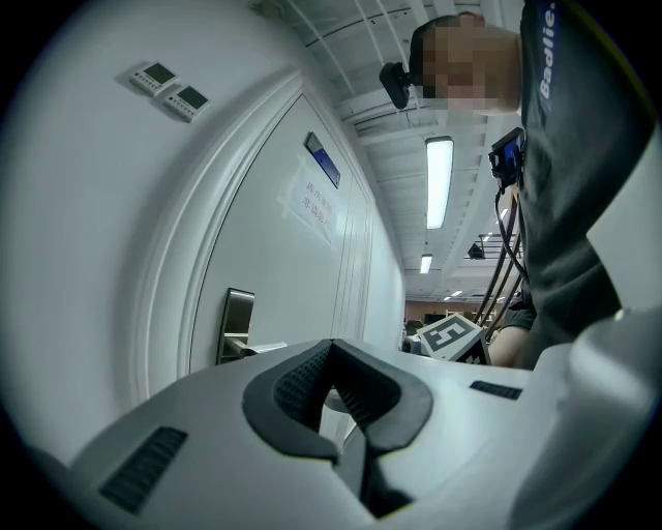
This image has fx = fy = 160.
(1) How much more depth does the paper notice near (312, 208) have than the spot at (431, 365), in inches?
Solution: 20.9in
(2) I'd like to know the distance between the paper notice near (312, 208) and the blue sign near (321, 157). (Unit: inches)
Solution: 10.7in
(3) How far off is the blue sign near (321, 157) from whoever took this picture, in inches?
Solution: 25.0in
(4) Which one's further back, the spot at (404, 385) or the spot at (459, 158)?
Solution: The spot at (459, 158)
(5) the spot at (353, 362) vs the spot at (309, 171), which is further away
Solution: The spot at (309, 171)
